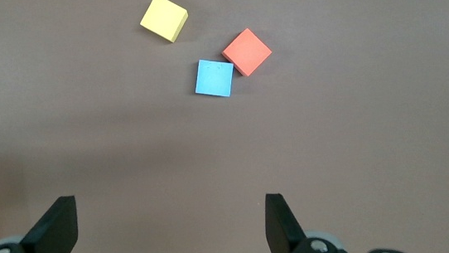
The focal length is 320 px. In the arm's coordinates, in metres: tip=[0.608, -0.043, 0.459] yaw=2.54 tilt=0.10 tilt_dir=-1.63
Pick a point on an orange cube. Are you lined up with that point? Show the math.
Orange cube: at (246, 52)
Spot straight below the gripper: (197, 107)
Error right in the image ≈ 0.088 m
Error up in the image ≈ 0.102 m
Image right, in the arm's axes = (cos(yaw), sin(yaw)) = (cos(2.54), sin(2.54)) = (-0.824, 0.566)
Image up, in the arm's axes = (-sin(yaw), cos(yaw)) = (-0.566, -0.824)
Move = error right × image right + error up × image up = 0.088 × (-0.824, 0.566) + 0.102 × (-0.566, -0.824) = (-0.130, -0.034) m
Goal = tip + move = (0.608, -0.043) + (-0.130, -0.034) = (0.478, -0.077) m
Length of the move = √((-0.130)² + (-0.034)²) = 0.134 m
Lined up (within 0.02 m)? 0.134 ≥ 0.02, so no
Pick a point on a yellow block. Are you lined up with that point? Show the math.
Yellow block: at (166, 17)
Spot straight below the gripper: (197, 107)
Error right in the image ≈ -0.052 m
Error up in the image ≈ 0.164 m
Image right, in the arm's axes = (cos(yaw), sin(yaw)) = (cos(2.54), sin(2.54)) = (-0.824, 0.566)
Image up, in the arm's axes = (-sin(yaw), cos(yaw)) = (-0.566, -0.824)
Move = error right × image right + error up × image up = -0.052 × (-0.824, 0.566) + 0.164 × (-0.566, -0.824) = (-0.050, -0.165) m
Goal = tip + move = (0.608, -0.043) + (-0.050, -0.165) = (0.558, -0.208) m
Length of the move = √((-0.050)² + (-0.165)²) = 0.172 m
Lined up (within 0.02 m)? 0.172 ≥ 0.02, so no
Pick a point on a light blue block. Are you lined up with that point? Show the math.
Light blue block: at (215, 74)
Spot straight below the gripper: (197, 107)
Error right in the image ≈ 0.034 m
Error up in the image ≈ 0.065 m
Image right, in the arm's axes = (cos(yaw), sin(yaw)) = (cos(2.54), sin(2.54)) = (-0.824, 0.566)
Image up, in the arm's axes = (-sin(yaw), cos(yaw)) = (-0.566, -0.824)
Move = error right × image right + error up × image up = 0.034 × (-0.824, 0.566) + 0.065 × (-0.566, -0.824) = (-0.065, -0.034) m
Goal = tip + move = (0.608, -0.043) + (-0.065, -0.034) = (0.543, -0.077) m
Length of the move = √((-0.065)² + (-0.034)²) = 0.073 m
Lined up (within 0.02 m)? 0.073 ≥ 0.02, so no
